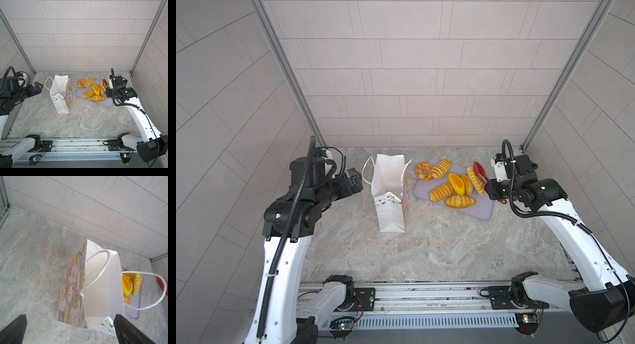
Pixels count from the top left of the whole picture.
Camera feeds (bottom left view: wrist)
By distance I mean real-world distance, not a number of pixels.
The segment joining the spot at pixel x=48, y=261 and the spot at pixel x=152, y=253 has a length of 87 cm.
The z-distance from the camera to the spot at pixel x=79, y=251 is 32 cm.
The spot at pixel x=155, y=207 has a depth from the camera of 59 cm.
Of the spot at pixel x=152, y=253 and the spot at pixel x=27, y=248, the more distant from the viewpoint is the spot at pixel x=152, y=253.
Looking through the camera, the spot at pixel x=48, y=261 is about 47 cm away.
